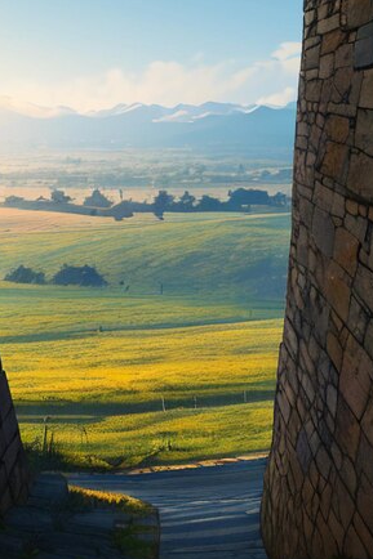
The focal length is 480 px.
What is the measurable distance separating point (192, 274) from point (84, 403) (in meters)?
50.3

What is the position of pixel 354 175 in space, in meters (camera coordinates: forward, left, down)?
(3.22, -1.15, -0.71)

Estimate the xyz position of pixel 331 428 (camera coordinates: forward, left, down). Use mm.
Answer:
(3790, -1111, 1133)

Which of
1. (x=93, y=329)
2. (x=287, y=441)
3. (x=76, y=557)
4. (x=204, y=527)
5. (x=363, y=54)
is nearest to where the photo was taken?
(x=363, y=54)

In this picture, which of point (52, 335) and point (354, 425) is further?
point (52, 335)

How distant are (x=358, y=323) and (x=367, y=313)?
17cm

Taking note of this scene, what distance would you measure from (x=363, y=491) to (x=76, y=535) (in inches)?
124

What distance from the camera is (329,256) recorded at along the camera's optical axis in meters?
3.82

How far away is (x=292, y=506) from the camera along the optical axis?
16.2 ft

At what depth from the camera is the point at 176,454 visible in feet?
41.6

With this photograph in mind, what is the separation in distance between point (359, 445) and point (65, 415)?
17.2 meters

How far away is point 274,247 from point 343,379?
76.5m

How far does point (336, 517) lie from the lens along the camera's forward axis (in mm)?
3651

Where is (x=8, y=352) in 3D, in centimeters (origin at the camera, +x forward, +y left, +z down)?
(3508, 1246, 502)

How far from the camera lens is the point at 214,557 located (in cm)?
602

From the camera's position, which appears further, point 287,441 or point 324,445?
point 287,441

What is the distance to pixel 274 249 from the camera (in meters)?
78.1

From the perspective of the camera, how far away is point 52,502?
5598 mm

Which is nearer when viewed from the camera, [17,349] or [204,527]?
[204,527]

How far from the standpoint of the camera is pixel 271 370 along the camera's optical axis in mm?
26079

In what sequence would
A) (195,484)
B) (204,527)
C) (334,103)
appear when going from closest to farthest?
(334,103)
(204,527)
(195,484)

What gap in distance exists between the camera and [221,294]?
63.6 metres

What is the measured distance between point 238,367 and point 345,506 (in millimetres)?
23555
